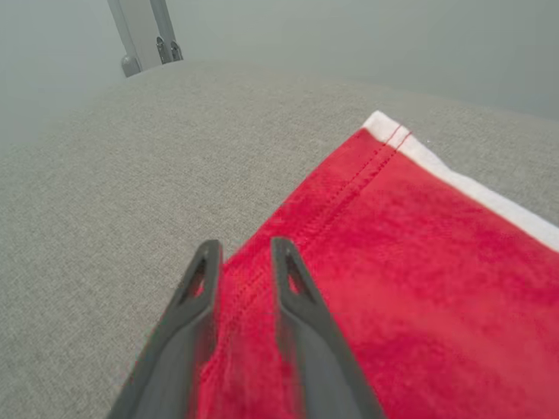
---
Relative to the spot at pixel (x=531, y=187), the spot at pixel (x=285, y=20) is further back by 18.1 inches.
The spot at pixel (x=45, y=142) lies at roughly 13.6 inches from the camera.
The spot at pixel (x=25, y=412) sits 5.8 inches from the camera.
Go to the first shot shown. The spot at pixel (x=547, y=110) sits 20.1 inches from the camera.
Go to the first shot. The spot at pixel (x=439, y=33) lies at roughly 21.3 inches from the camera.
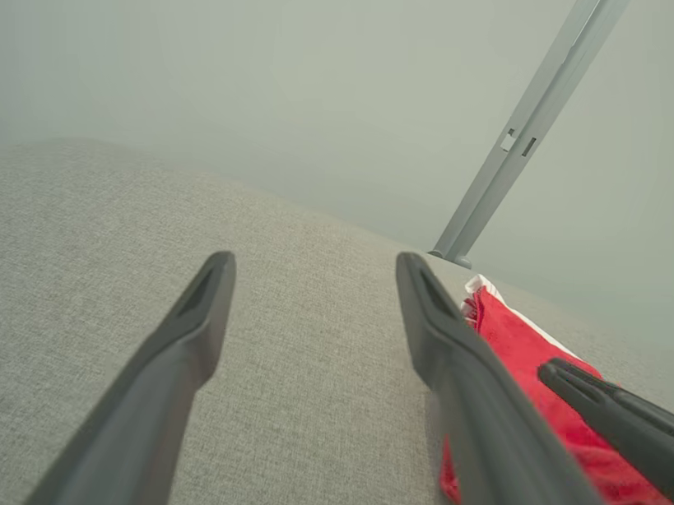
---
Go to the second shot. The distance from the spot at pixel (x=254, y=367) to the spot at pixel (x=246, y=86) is 21.2 inches.
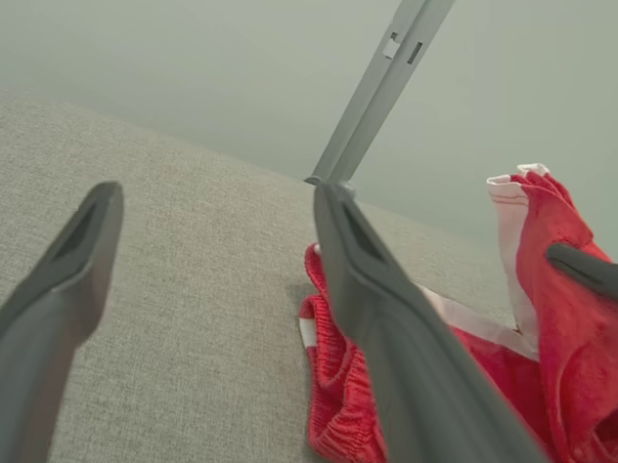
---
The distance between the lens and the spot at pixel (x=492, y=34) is 28.7 inches.
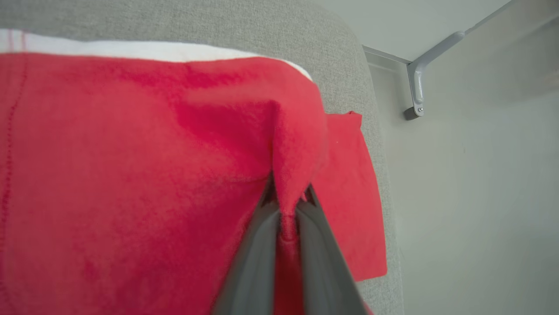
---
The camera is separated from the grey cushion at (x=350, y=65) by 9.8 inches.
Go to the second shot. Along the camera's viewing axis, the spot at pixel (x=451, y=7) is 23.6 inches out.
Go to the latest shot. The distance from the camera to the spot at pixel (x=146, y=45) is 6.2 inches.
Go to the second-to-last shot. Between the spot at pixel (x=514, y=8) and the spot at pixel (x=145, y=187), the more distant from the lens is the spot at pixel (x=514, y=8).
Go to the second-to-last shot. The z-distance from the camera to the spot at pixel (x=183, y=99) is 26.6 inches.
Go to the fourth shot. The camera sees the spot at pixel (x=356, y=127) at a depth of 8.2 inches.
